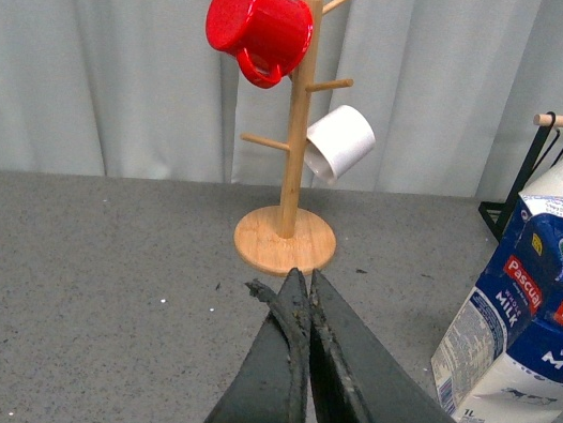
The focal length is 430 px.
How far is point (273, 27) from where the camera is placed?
0.35m

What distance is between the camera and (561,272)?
26.5 centimetres

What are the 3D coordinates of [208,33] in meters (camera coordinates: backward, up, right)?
(-0.372, 0.157, -0.065)

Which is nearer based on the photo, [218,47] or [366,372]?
[366,372]

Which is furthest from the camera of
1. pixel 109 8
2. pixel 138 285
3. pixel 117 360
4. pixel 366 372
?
pixel 109 8

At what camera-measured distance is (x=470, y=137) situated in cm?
64.6

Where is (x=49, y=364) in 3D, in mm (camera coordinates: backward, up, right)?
(-381, -141, -213)

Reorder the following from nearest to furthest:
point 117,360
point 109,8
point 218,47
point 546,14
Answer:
point 218,47, point 117,360, point 109,8, point 546,14

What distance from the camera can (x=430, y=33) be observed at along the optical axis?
0.56 m

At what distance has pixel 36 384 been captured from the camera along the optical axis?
1.193 ft

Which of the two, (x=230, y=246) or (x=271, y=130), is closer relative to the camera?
(x=230, y=246)

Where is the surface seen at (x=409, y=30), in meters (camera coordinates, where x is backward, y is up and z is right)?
(-0.559, 0.235, 0.166)

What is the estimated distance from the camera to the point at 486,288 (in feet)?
1.15

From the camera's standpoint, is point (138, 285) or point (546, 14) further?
point (546, 14)

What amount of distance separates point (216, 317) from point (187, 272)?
0.250ft

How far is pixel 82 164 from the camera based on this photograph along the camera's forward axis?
64.1 centimetres

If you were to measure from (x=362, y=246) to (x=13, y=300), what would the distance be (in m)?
0.41

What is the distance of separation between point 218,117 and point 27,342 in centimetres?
36.9

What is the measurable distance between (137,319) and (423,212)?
0.44 metres

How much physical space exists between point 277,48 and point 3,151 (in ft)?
1.61

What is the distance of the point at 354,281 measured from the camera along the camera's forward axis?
1.693ft

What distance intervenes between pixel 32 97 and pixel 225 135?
10.78 inches

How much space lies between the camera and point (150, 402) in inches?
14.30
